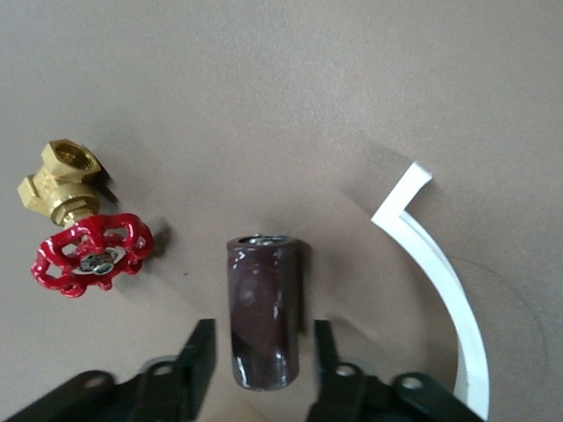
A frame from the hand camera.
Need depth of the spot at pixel (x=88, y=157) from the camera. Roughly is fine. -> 0.20 meters
Could you check if the spot at pixel (x=257, y=76) is closer to the camera than 0.37 meters? (yes/no) -> yes
does the camera sit more than 0.089 meters from the spot at pixel (x=195, y=276)
(yes/no) -> yes
How far does the spot at pixel (x=302, y=241) lie from the point of view of this shot? Roughly is fine. -> 0.17 meters
Measure the spot at pixel (x=193, y=36) to the spot at pixel (x=69, y=375), straight line. Roughly is fine. -> 0.21 meters
